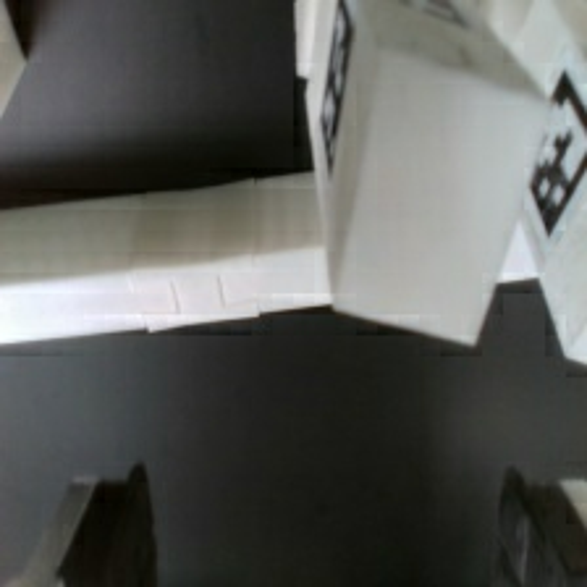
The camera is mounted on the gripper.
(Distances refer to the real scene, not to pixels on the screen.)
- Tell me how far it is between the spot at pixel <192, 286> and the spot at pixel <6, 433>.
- 6.8 inches
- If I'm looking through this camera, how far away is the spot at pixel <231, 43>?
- 6.5 inches
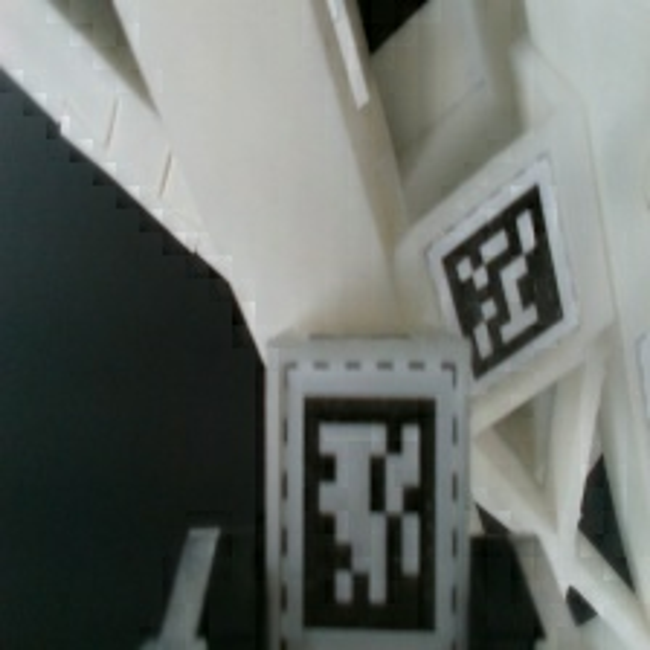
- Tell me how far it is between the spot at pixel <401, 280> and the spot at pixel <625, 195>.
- 1.8 inches
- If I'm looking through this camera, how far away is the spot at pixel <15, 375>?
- 9.0 inches
